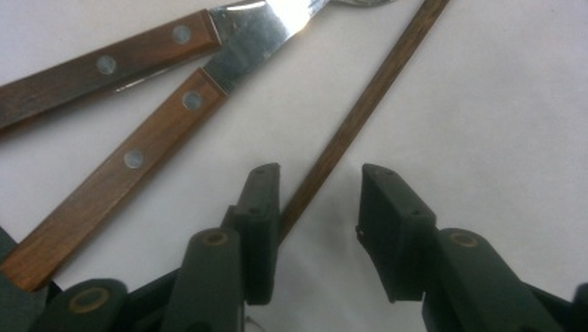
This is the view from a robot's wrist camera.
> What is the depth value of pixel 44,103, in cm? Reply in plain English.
The distance from the camera to pixel 44,103 is 10.1 cm.
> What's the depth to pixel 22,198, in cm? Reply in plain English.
The camera sees pixel 22,198 at a depth of 11.3 cm.
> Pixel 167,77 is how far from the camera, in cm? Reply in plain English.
Pixel 167,77 is at a depth of 11.2 cm.
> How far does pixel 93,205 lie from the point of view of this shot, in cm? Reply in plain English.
The z-distance from the camera to pixel 93,205 is 10.4 cm.
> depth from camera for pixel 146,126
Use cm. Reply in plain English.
The camera is separated from pixel 146,126 by 10.2 cm.
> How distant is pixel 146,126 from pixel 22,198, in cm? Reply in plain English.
The direct distance between pixel 22,198 and pixel 146,126 works out to 5.8 cm.
